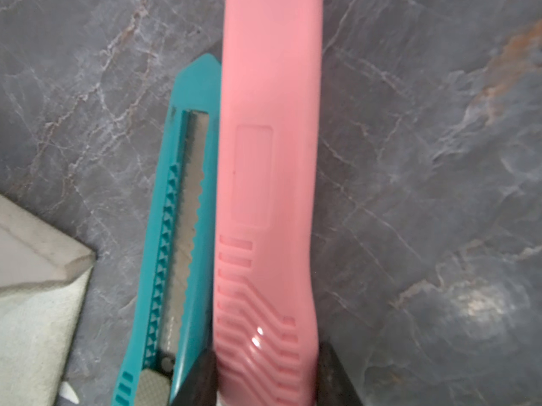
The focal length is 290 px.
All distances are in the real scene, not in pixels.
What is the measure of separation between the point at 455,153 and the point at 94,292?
0.140 meters

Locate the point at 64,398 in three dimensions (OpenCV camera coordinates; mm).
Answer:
(-96, 84, 131)

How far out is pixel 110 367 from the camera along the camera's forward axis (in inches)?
4.80

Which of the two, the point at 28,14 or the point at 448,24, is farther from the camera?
the point at 28,14

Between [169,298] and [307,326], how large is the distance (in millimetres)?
51

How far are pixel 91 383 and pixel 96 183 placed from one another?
0.273 ft

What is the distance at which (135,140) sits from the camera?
0.107 m

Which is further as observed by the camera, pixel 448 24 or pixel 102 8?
pixel 102 8

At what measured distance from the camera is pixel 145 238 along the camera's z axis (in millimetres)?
102

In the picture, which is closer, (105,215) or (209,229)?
(209,229)

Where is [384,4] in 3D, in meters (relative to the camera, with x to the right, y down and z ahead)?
(0.032, -0.052, 0.082)

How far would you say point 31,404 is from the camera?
11.8 cm

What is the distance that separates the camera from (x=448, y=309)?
3.40 inches

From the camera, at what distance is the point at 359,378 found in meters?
0.095

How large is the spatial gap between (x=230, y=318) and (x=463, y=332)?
6.8cm

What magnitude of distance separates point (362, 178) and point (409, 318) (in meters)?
0.042

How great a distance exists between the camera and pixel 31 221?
120mm

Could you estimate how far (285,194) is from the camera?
0.253ft

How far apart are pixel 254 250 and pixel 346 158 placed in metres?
0.038

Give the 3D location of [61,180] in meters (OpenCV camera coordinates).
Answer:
(-0.087, -0.009, 0.118)

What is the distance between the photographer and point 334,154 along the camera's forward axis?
3.54 inches
